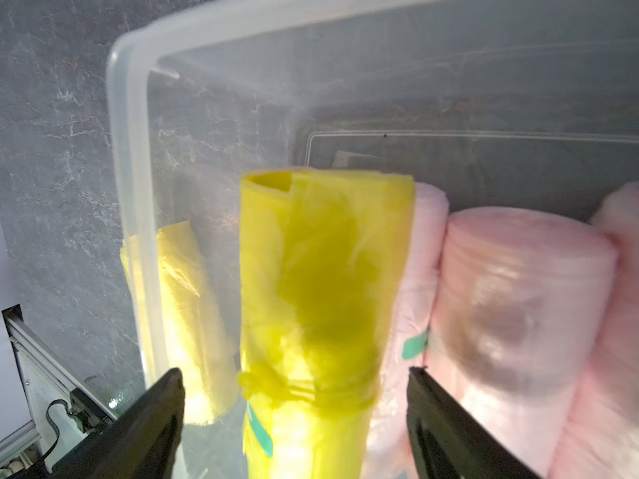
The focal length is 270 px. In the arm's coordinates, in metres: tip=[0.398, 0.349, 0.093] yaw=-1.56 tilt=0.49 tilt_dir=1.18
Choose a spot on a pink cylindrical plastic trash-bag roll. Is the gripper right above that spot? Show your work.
Pink cylindrical plastic trash-bag roll: pixel (526, 268)
Spot straight below the gripper: (293, 386)
Offset right in the image ≈ 0.063 m
Offset up in the image ≈ 0.044 m
Image right, in the arm's axes = (cos(yaw), sin(yaw)) = (cos(-1.56), sin(-1.56)) = (0.011, -1.000)
Image up, in the arm's axes = (-sin(yaw), cos(yaw)) = (1.000, 0.011)
Move = offset right × image right + offset up × image up = 0.063 × (0.011, -1.000) + 0.044 × (1.000, 0.011) = (0.045, -0.063) m
Goal = tip + move = (0.398, 0.349) + (0.045, -0.063) = (0.443, 0.286) m
Distance to move = √(0.045² + (-0.063)²) = 0.077 m
Lined up (within 0.02 m)? 0.077 ≥ 0.02, so no
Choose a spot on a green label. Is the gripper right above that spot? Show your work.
Green label: pixel (262, 436)
Spot straight below the gripper: (293, 386)
Offset right in the image ≈ -0.006 m
Offset up in the image ≈ -0.011 m
Image right, in the arm's axes = (cos(yaw), sin(yaw)) = (cos(-1.56), sin(-1.56)) = (0.011, -1.000)
Image up, in the arm's axes = (-sin(yaw), cos(yaw)) = (1.000, 0.011)
Move = offset right × image right + offset up × image up = -0.006 × (0.011, -1.000) + (-0.011) × (1.000, 0.011) = (-0.011, 0.006) m
Goal = tip + move = (0.398, 0.349) + (-0.011, 0.006) = (0.387, 0.355) m
Distance to move = √((-0.011)² + 0.006²) = 0.013 m
Lined up (within 0.02 m)? 0.013 < 0.02, so yes
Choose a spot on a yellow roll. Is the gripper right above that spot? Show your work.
Yellow roll: pixel (199, 346)
Spot straight below the gripper: (293, 386)
Offset right in the image ≈ -0.094 m
Offset up in the image ≈ -0.046 m (measured in the arm's xy plane; from this camera angle, the point appears above the landing spot)
Image right, in the arm's axes = (cos(yaw), sin(yaw)) = (cos(-1.56), sin(-1.56)) = (0.011, -1.000)
Image up, in the arm's axes = (-sin(yaw), cos(yaw)) = (1.000, 0.011)
Move = offset right × image right + offset up × image up = -0.094 × (0.011, -1.000) + (-0.046) × (1.000, 0.011) = (-0.047, 0.093) m
Goal = tip + move = (0.398, 0.349) + (-0.047, 0.093) = (0.351, 0.442) m
Distance to move = √((-0.047)² + 0.093²) = 0.104 m
Lined up (within 0.02 m)? 0.104 ≥ 0.02, so no
